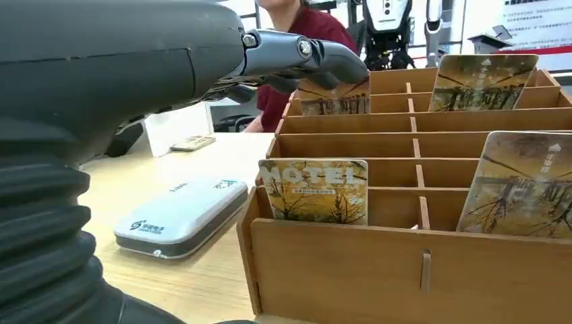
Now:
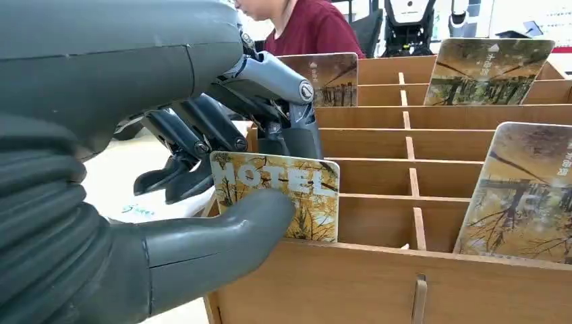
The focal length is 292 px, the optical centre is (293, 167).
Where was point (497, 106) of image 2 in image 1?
[493, 111]
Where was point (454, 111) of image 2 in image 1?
[455, 116]
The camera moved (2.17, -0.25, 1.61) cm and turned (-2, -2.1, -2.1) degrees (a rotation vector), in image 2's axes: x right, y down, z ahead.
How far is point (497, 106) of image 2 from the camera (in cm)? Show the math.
In image 1: (493, 111)
Lens distortion: small
Without the rotation = (493, 111) rotated by (2, 2.1, 2.1) degrees = (513, 107)
Shift in x = 513 - 497 = 16 px
Pixels from centre = 513 - 293 = 220 px
Depth = (focal length * move right - pixels from centre * move ahead) / shift = (292 * 2.17 - 220 * 1.61) / 16 = (633.64 - 354.2) / 16 = 279.44 / 16 = 17.5 cm
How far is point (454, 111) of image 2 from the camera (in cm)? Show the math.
In image 1: (455, 116)
Lens distortion: small
Without the rotation = (455, 116) rotated by (2, 2.1, 2.1) degrees = (472, 111)
Shift in x = 472 - 454 = 18 px
Pixels from centre = 472 - 293 = 179 px
Depth = (focal length * move right - pixels from centre * move ahead) / shift = (292 * 2.17 - 179 * 1.61) / 18 = (633.64 - 288.19) / 18 = 345.45 / 18 = 19.2 cm
